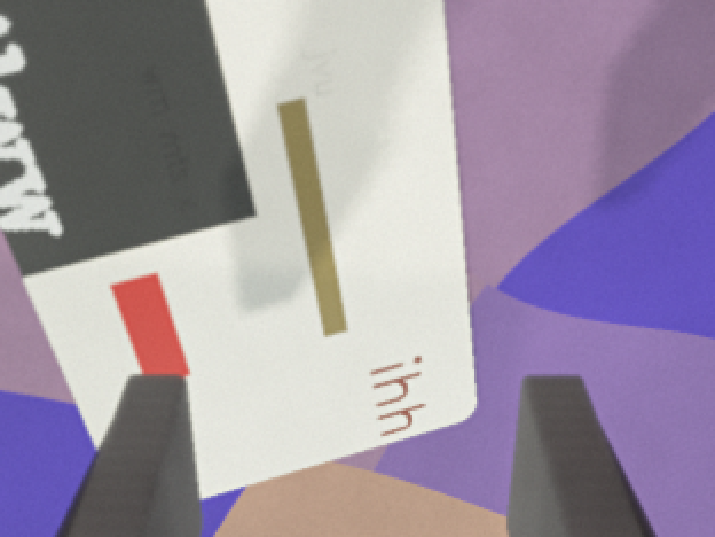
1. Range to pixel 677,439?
The camera is 0.153 m from pixel 677,439.
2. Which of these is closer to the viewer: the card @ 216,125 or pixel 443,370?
The card @ 216,125 is nearer.
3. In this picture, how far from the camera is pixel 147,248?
It's roughly 0.105 m from the lens.
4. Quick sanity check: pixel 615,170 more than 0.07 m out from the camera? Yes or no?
yes
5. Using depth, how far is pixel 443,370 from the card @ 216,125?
I get 0.051 m.
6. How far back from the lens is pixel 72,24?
Around 0.089 m.
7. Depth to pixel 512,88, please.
About 0.108 m from the camera.
